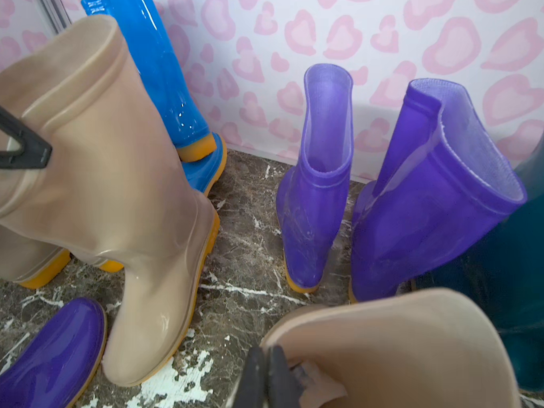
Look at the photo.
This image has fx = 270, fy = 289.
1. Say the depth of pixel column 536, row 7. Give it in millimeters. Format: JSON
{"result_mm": 358}
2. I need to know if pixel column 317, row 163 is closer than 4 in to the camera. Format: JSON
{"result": false}
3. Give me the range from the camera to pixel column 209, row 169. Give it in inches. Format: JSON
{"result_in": 18.8}
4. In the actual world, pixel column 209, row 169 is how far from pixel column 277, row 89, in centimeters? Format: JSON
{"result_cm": 21.4}
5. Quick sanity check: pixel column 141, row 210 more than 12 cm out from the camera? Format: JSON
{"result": true}
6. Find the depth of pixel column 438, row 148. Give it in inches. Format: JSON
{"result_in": 8.6}
